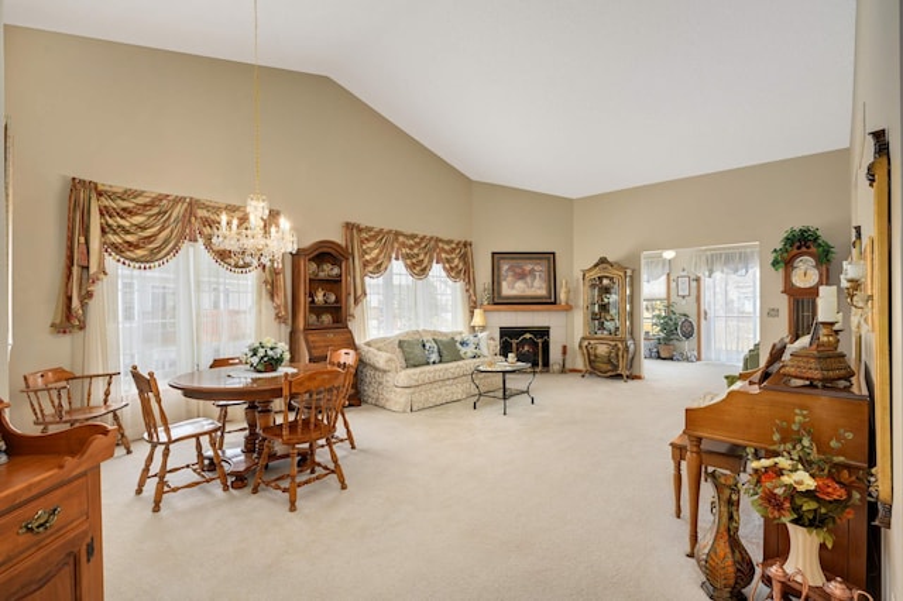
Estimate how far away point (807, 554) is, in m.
1.826
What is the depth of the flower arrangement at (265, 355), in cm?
376.4
